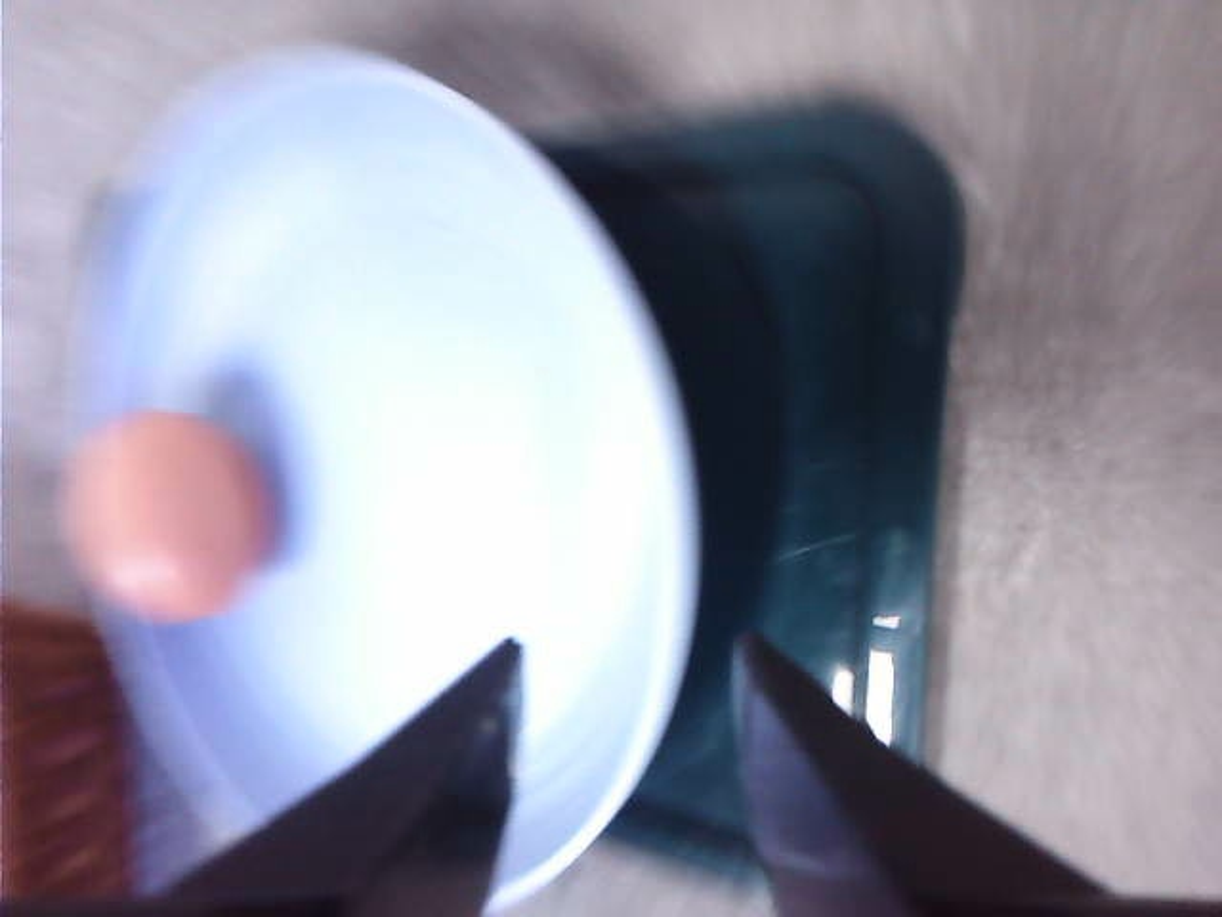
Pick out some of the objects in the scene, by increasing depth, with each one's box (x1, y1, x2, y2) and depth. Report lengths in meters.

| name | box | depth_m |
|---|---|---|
| dark green tray | [544, 103, 962, 865] | 0.170 |
| orange ball | [61, 411, 271, 623] | 0.220 |
| brown woven basket | [0, 602, 132, 898] | 0.287 |

